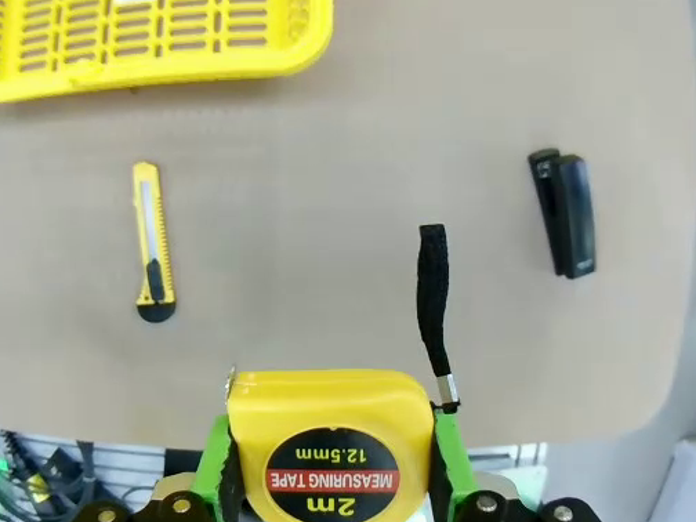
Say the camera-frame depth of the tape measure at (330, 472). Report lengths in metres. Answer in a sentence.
The depth of the tape measure at (330, 472) is 0.123 m.
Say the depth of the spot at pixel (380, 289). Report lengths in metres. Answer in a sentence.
The depth of the spot at pixel (380, 289) is 0.455 m.
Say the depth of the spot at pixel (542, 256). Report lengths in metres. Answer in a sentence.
The depth of the spot at pixel (542, 256) is 0.461 m.
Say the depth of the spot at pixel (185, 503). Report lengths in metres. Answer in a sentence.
The depth of the spot at pixel (185, 503) is 0.094 m.
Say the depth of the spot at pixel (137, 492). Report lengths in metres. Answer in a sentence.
The depth of the spot at pixel (137, 492) is 0.628 m.
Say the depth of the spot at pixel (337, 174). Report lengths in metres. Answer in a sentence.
The depth of the spot at pixel (337, 174) is 0.436 m.
